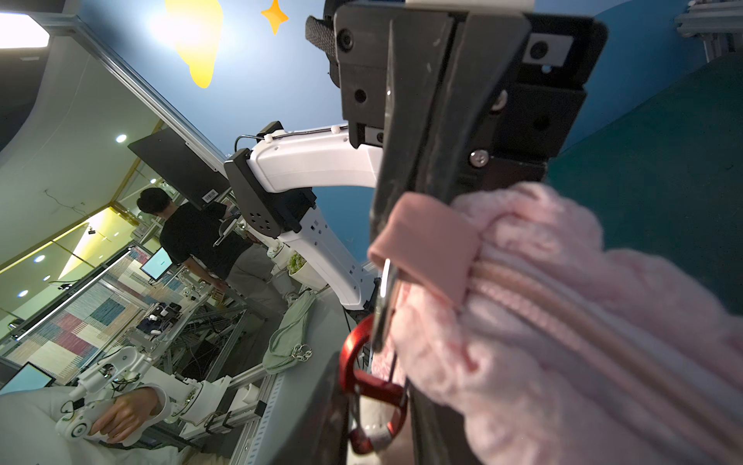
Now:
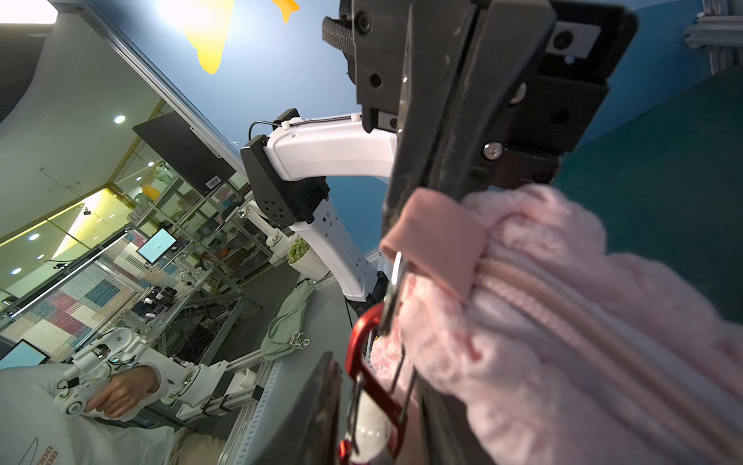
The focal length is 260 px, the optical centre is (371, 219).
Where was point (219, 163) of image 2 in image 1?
[216, 176]
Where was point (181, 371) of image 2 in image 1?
[184, 389]
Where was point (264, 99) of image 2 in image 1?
[257, 110]
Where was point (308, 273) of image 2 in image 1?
[309, 283]
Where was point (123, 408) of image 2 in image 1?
[128, 429]
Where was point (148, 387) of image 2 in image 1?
[151, 408]
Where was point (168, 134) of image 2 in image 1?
[164, 150]
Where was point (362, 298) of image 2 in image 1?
[360, 306]
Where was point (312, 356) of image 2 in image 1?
[315, 367]
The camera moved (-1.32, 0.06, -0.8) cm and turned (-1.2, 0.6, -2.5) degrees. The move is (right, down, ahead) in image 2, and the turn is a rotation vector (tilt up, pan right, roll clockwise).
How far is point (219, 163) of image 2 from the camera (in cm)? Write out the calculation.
In image 1: (216, 176)
Lens distortion: small
With the camera's turn undone = (216, 176) rotated by (1.2, -0.6, 2.5) degrees = (214, 163)
Shift in x = 214 - 219 = -5 px, too small to triangulate
Depth ≈ 88.3 cm
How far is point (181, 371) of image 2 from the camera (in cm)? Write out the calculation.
In image 1: (184, 389)
Lens distortion: small, but non-square pixels can throw off triangulation
Depth ≈ 85.9 cm
